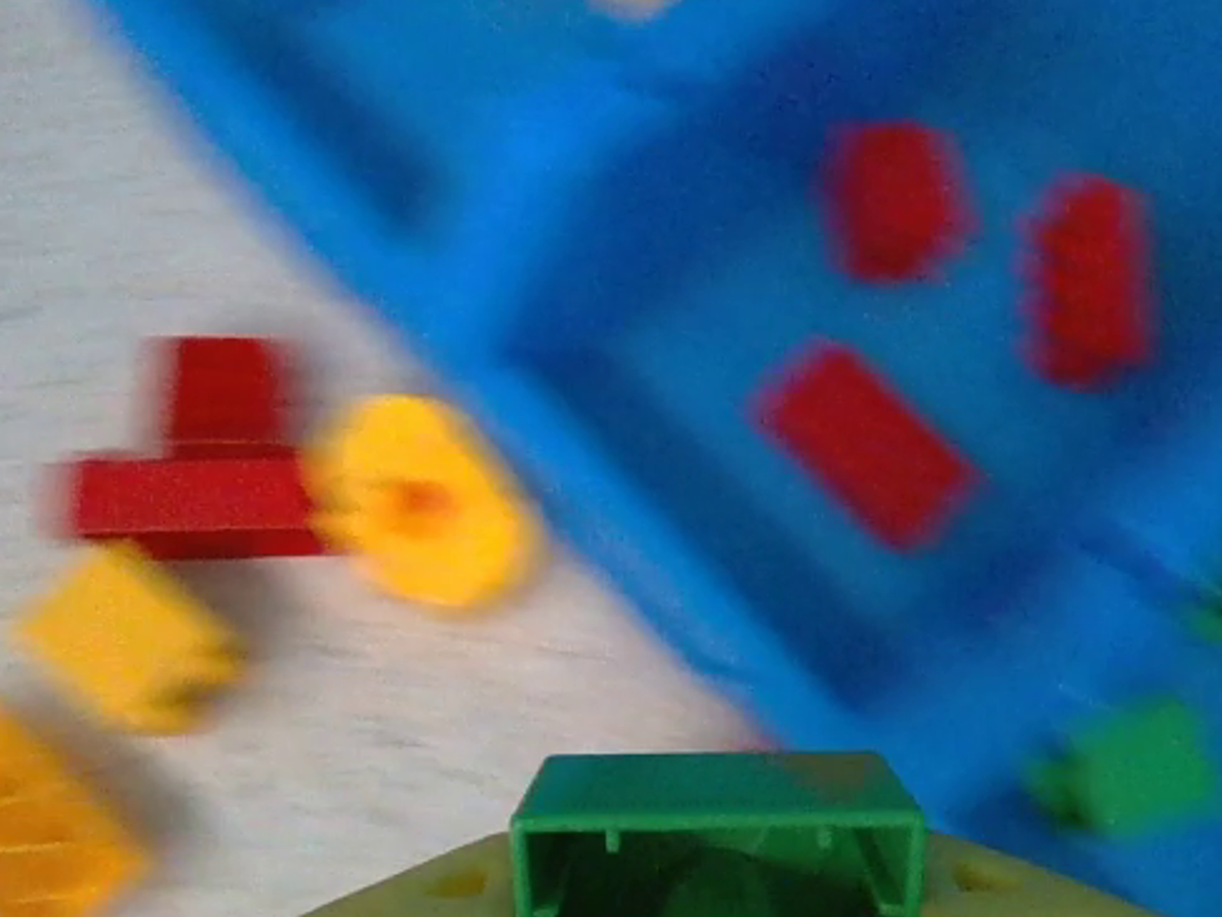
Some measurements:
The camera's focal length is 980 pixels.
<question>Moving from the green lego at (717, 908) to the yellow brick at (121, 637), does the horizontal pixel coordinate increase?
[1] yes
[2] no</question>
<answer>2</answer>
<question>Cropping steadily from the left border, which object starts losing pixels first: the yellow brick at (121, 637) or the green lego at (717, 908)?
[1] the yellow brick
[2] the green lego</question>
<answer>1</answer>
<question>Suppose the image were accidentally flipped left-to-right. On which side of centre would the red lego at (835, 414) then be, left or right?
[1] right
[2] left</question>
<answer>2</answer>
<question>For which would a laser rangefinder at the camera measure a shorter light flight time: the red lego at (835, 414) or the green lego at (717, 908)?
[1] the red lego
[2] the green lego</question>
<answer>2</answer>
